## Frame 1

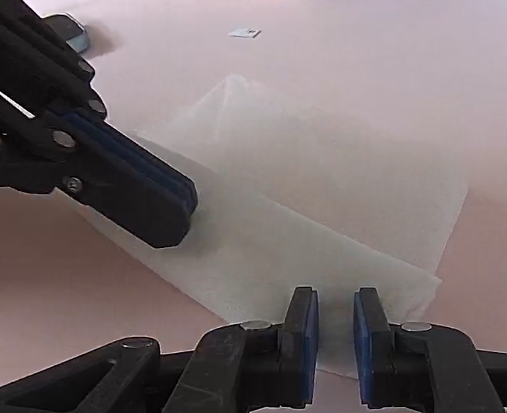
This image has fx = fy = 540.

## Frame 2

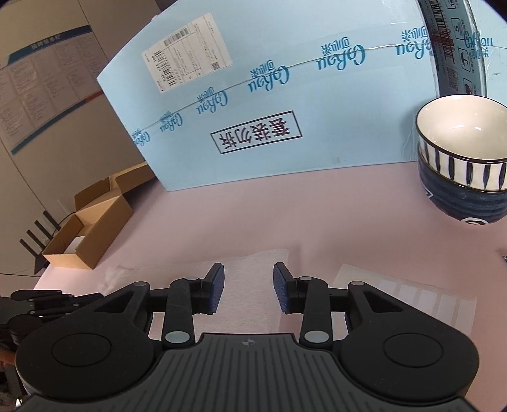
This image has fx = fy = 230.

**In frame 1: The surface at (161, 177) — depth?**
6.8 inches

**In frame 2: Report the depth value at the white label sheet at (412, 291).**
5.3 inches

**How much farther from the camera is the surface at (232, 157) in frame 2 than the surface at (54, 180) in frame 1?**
7.5 inches

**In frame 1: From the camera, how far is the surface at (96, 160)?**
6.3 inches

